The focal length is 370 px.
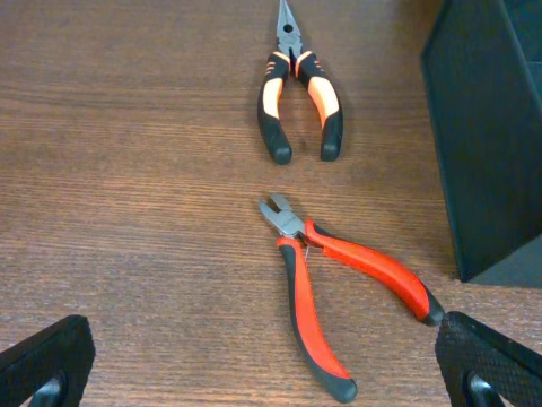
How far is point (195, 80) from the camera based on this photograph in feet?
0.888

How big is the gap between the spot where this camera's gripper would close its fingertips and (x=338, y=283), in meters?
0.107

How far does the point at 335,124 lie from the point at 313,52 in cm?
8.9

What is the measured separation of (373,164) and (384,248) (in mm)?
57

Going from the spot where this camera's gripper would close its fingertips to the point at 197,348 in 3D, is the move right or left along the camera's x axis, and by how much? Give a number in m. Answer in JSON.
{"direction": "left", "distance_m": 0.034}

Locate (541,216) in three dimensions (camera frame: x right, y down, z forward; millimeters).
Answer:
(108, 5, 146)

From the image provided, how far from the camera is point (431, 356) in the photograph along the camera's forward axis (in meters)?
0.177

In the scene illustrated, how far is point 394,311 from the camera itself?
188 mm

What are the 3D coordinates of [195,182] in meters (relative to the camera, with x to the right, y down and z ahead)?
(-0.046, -0.013, 0.227)

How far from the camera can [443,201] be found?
220mm

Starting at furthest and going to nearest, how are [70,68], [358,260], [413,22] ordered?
[413,22], [70,68], [358,260]

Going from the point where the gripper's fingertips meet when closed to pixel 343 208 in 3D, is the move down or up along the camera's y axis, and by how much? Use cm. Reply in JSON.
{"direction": "up", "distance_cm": 3.1}

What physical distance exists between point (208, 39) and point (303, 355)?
247 millimetres

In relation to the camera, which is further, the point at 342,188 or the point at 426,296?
the point at 342,188

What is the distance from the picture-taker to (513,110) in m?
0.167

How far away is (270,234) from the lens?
209 mm

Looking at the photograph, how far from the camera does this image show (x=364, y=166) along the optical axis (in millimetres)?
232

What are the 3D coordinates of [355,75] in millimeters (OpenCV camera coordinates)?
(63, -95, 273)

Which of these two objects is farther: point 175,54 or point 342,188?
point 175,54

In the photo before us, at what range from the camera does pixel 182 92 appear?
26.5 centimetres

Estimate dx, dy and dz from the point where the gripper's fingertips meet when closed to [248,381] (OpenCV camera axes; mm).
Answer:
(-8, 50, 77)

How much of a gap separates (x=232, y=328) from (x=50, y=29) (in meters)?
0.289

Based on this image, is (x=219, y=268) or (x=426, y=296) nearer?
(x=426, y=296)

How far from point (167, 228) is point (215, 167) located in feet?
0.161

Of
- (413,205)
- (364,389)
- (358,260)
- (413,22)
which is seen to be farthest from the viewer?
(413,22)

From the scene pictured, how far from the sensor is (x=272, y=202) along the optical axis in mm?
215

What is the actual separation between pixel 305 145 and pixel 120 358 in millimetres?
162
